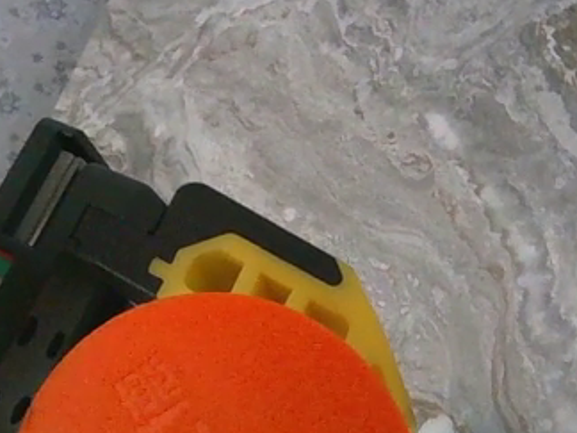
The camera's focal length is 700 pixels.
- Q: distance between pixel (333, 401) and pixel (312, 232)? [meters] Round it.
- about 0.39 meters
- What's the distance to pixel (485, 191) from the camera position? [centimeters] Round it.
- about 41 centimeters
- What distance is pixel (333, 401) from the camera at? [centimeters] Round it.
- about 8 centimeters
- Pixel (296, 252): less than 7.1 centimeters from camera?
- no
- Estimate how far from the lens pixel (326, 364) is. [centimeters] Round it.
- about 8 centimeters
